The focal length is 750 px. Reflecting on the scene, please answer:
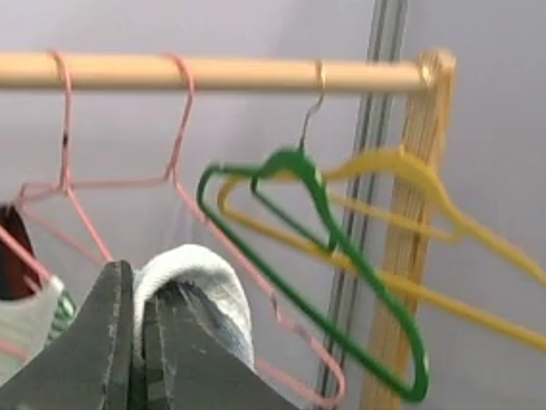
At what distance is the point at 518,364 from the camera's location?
956 mm

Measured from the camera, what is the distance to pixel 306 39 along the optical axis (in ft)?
3.123

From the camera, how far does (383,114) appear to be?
1051mm

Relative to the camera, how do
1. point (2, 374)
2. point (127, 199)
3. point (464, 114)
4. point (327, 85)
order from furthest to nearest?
point (464, 114)
point (127, 199)
point (327, 85)
point (2, 374)

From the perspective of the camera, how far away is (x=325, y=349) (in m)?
1.171

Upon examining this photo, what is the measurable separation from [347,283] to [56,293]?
697mm

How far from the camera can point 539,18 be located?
2.927 ft

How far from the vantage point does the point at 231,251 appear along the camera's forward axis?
981 mm

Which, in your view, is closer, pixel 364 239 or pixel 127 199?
pixel 127 199

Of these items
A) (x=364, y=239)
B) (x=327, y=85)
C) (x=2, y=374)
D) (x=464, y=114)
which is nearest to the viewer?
(x=2, y=374)

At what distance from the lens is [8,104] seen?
2.359ft

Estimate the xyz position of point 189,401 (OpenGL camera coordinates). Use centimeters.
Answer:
(-0.9, -2.1, -8.2)

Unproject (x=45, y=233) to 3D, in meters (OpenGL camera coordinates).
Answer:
(-0.247, -0.032, -0.791)

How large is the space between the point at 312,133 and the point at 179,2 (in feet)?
0.924

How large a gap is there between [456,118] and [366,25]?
16.8 cm

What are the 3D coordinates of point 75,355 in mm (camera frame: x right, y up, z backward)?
(-25, -19, -94)

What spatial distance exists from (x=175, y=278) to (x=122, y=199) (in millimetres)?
727

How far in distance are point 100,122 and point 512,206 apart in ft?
1.628

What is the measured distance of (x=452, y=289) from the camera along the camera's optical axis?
1.013m

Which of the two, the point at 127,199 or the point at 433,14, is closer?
the point at 127,199

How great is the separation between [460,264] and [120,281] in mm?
915

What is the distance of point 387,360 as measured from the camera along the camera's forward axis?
2.668 ft

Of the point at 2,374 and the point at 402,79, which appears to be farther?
the point at 402,79
